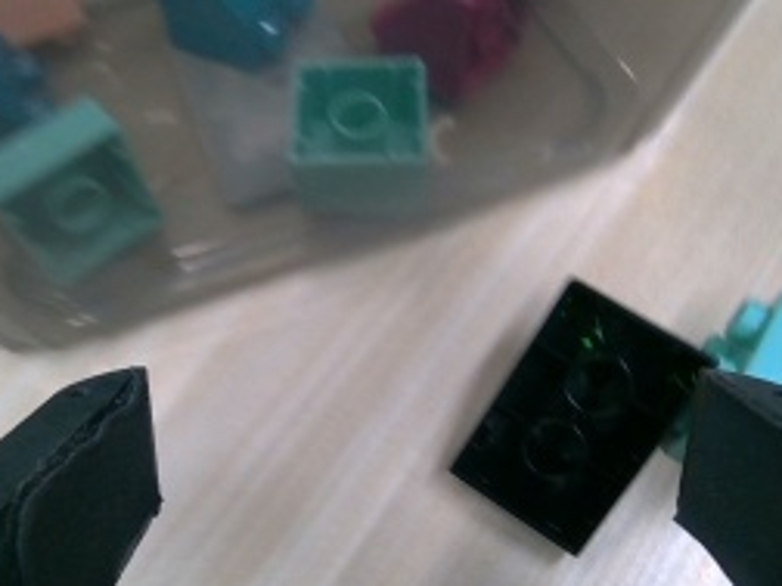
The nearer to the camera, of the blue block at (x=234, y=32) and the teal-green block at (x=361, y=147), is the teal-green block.
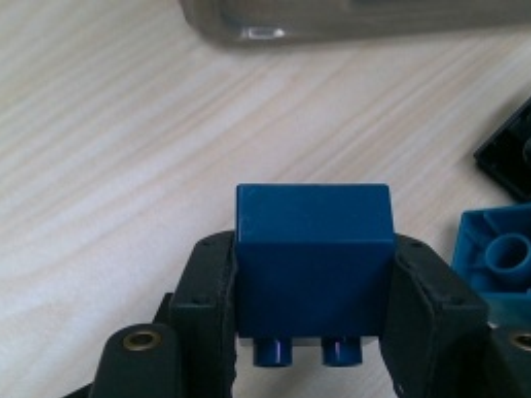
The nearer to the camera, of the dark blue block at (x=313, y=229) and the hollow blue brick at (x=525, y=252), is the dark blue block.
